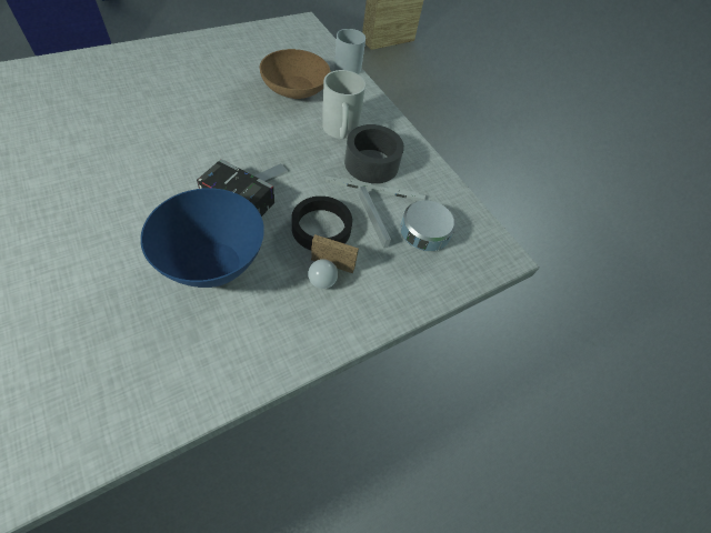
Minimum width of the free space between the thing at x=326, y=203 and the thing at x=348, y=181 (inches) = 2
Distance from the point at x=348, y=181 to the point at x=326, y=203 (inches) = 3
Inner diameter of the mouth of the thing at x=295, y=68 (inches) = 5
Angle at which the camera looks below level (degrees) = 56
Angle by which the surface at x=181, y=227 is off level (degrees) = 61
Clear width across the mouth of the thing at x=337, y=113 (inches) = 3
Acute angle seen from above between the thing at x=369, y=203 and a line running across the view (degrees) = 70
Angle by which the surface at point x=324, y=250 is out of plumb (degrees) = 1
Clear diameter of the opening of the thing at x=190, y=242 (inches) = 6
